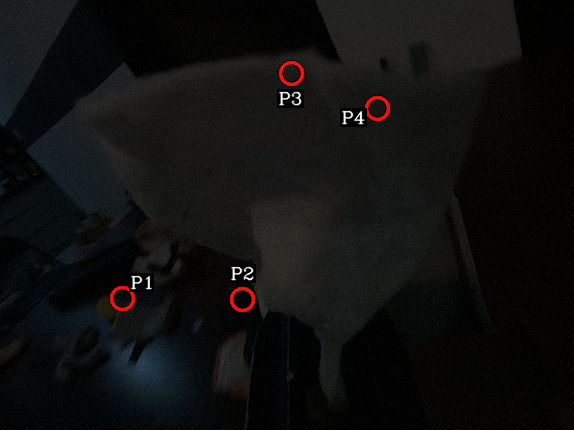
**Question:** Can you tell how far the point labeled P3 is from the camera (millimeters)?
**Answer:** 67

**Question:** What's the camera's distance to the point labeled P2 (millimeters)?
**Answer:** 437

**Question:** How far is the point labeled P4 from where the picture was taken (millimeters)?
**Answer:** 73

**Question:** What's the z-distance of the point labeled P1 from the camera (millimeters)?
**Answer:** 616

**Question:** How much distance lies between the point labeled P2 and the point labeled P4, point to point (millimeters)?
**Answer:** 393

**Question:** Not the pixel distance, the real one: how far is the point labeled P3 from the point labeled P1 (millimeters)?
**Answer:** 642

